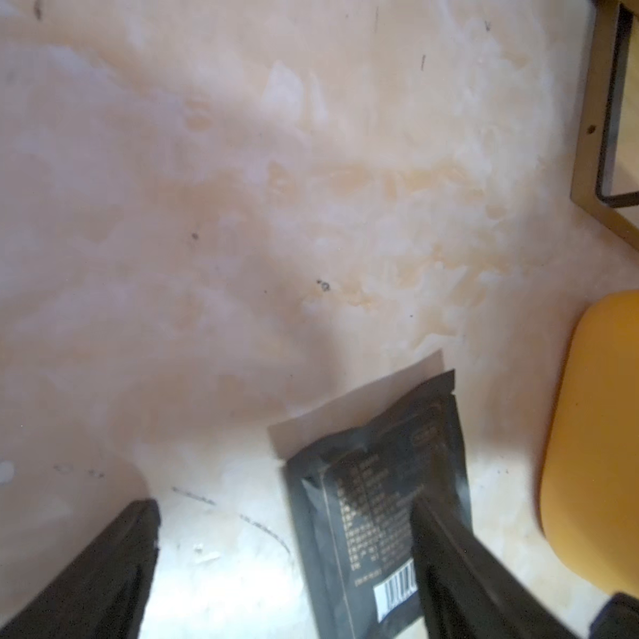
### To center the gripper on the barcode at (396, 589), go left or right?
right

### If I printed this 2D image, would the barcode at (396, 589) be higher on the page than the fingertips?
no

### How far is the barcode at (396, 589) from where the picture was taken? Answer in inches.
5.3

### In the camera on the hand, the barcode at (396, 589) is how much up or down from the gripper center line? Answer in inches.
down: 2.3

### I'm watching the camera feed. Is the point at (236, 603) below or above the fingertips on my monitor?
below

